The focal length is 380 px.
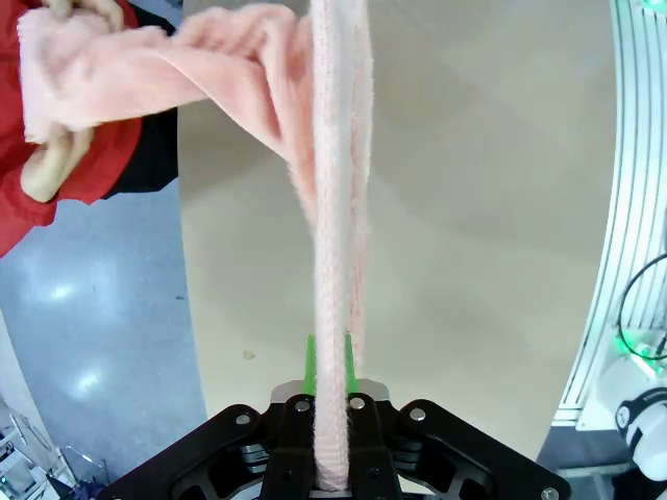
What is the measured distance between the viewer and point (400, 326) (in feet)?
1.647

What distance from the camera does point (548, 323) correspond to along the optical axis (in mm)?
453

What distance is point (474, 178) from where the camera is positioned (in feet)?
1.406

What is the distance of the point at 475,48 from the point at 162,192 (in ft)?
4.822

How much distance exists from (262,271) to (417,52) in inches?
14.04

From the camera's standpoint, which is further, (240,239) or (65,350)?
(65,350)

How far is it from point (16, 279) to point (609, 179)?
3091 millimetres

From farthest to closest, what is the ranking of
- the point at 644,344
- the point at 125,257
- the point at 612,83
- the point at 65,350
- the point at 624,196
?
the point at 65,350, the point at 125,257, the point at 644,344, the point at 624,196, the point at 612,83

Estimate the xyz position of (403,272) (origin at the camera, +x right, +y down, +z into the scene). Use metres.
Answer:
(0.091, 0.021, 0.481)

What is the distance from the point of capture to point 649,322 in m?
0.537

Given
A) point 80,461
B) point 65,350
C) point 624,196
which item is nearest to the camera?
point 624,196

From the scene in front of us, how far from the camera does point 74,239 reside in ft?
5.745

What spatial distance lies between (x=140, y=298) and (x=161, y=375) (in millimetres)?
454

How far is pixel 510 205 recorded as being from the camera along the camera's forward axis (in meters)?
0.427

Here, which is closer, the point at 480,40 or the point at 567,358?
the point at 480,40

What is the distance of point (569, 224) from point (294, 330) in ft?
1.332

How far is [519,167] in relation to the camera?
411 mm

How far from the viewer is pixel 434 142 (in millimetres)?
428

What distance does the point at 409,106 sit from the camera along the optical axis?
42.3 centimetres

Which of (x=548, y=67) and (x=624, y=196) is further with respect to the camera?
(x=624, y=196)

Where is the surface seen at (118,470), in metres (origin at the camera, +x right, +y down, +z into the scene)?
(-1.703, 1.703, 2.319)

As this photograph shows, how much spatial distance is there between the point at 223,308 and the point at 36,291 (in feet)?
7.545

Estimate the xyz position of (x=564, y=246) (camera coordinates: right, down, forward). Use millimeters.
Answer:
(296, -12, 422)
